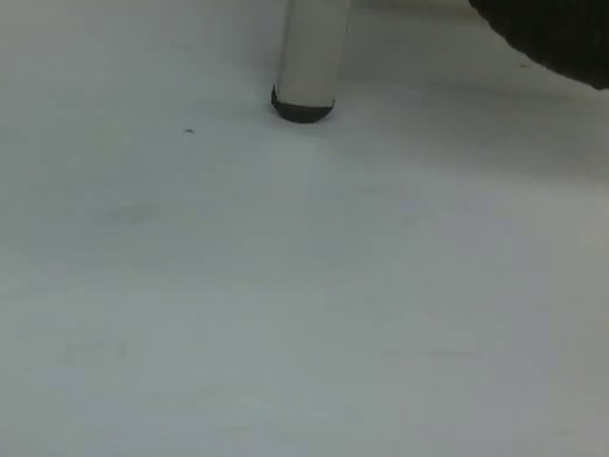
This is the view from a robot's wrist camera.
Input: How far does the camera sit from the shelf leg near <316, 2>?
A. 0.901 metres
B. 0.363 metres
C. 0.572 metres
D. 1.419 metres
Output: B.
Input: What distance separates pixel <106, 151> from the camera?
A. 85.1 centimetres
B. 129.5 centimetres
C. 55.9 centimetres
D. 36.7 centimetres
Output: D.
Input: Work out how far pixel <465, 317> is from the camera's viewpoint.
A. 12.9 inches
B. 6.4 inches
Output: A.
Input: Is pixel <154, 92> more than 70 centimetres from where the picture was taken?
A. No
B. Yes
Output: A.
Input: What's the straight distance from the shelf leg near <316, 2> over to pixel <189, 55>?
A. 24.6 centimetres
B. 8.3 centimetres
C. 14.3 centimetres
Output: B.
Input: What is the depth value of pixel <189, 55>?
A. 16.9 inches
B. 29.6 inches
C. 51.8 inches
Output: A.
